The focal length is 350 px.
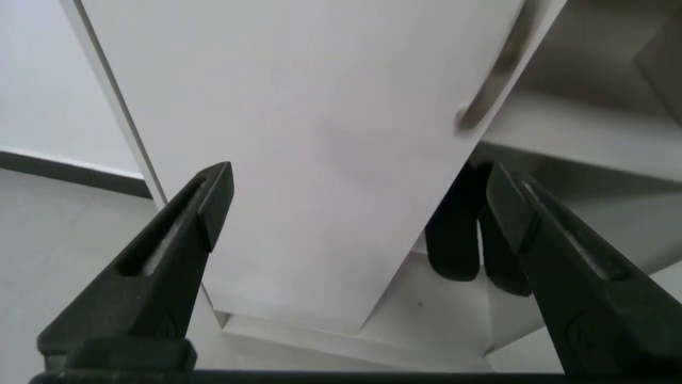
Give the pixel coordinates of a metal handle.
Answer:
(492,79)

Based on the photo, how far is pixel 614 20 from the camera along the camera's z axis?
12.61 inches

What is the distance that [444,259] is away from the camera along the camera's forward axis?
17.19 inches

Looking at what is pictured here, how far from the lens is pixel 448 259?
436mm

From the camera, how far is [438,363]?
0.565 metres

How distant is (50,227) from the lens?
74.0 cm

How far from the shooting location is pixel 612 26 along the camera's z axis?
0.322 m

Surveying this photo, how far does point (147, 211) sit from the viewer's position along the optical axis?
721 mm

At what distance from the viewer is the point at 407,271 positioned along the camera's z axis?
0.650m
